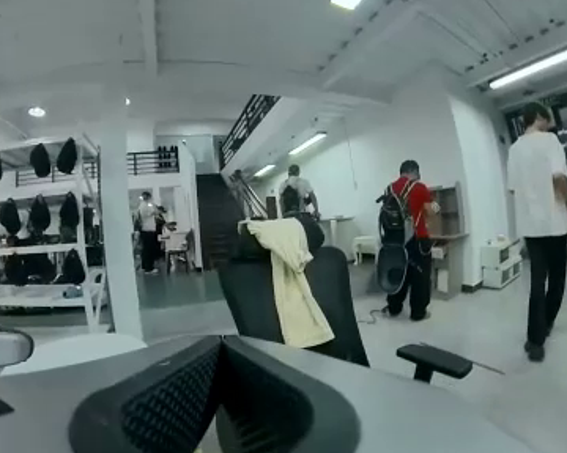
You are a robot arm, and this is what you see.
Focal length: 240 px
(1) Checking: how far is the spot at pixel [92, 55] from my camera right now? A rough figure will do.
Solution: 154 centimetres
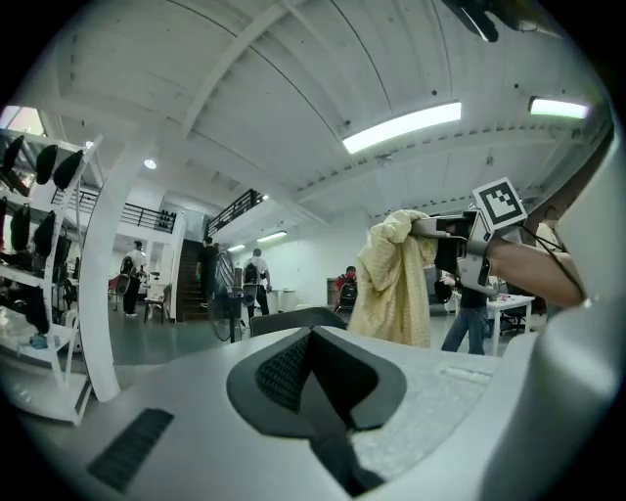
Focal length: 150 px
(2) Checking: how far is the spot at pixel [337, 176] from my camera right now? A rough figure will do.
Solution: 221 centimetres
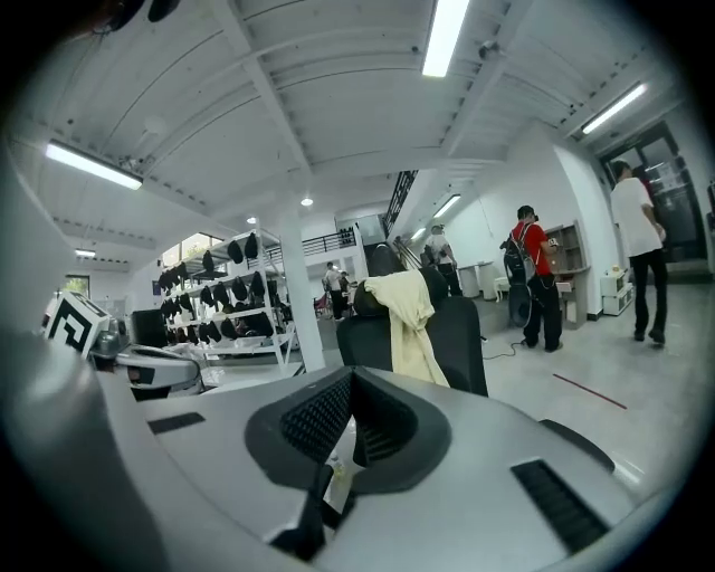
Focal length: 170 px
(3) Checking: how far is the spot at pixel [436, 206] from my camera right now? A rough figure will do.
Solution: 419 centimetres
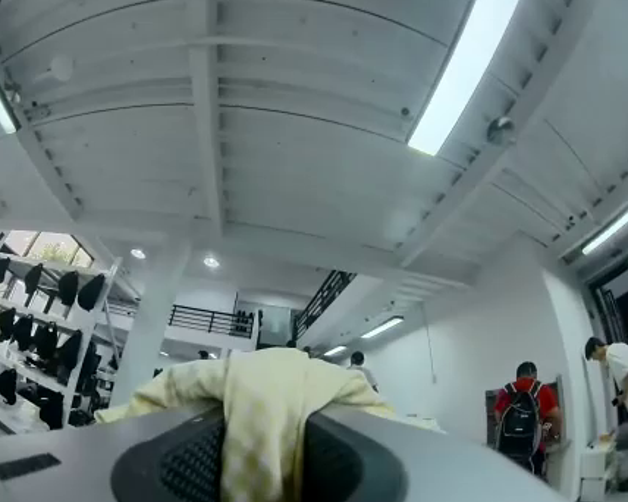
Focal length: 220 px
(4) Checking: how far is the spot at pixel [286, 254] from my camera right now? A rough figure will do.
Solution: 231 centimetres
